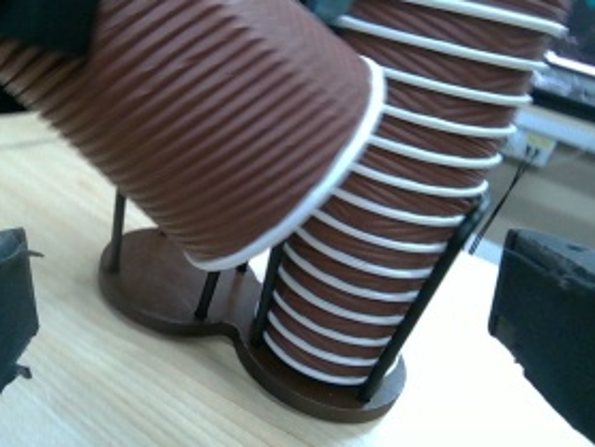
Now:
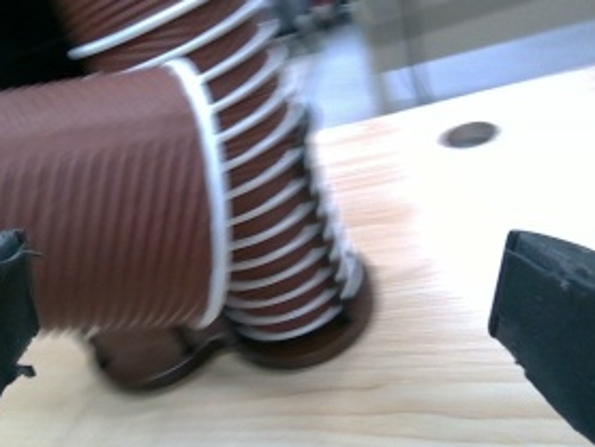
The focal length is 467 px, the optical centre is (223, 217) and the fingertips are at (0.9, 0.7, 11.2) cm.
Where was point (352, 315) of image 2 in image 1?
[373, 397]
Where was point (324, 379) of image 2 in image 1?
[312, 434]
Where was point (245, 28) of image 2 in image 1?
[516, 77]
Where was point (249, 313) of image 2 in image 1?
[281, 318]
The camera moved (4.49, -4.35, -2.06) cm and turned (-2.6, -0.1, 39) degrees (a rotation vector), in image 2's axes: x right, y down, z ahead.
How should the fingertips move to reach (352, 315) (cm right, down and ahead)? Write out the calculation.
Match in image 1: (373, 397)
Lens distortion: small
Without the rotation = (373, 397) rotated by (2.6, 0.1, -39) degrees = (444, 242)
Shift in x = 444 - 352 = 92 px
Pixels from centre = 444 - 223 = 221 px
Depth = (focal length × move right - pixels from centre × move ahead) / shift = (467 × 4.49 - 221 × (-2.06)) / 92 = (2096.83 - (-455.26)) / 92 = 2552.09 / 92 = 27.7 cm
Right of the camera = (x - centre x) × depth / focal length = (352 - 223) × 27.7 / 467 = 7.7 cm
Down from the camera = (y - centre y) × depth / focal length = (315 - 217) × 27.7 / 467 = 5.8 cm
Offset = (right, down, depth) - fingertips = (7.7, 5.8, 27.7) - (0.9, 0.7, 11.2) = (6.8, 5.1, 16.5) cm
Between the fingers? no
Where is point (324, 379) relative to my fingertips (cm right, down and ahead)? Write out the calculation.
Match in image 1: (312, 434)
Lens distortion: small
Without the rotation = (312, 434) rotated by (2.6, 0.1, -39) degrees = (420, 308)
Shift in x = 420 - 324 = 96 px
Pixels from centre = 420 - 223 = 197 px
Depth = (focal length × move right - pixels from centre × move ahead) / shift = (467 × 4.49 - 197 × (-2.06)) / 96 = (2096.83 - (-405.82)) / 96 = 2502.65 / 96 = 26.1 cm
Right of the camera = (x - centre x) × depth / focal length = (324 - 223) × 26.1 / 467 = 5.6 cm
Down from the camera = (y - centre y) × depth / focal length = (379 - 217) × 26.1 / 467 = 9.1 cm
Offset = (right, down, depth) - fingertips = (5.6, 9.1, 26.1) - (0.9, 0.7, 11.2) = (4.7, 8.4, 14.9) cm
Between the fingers? no
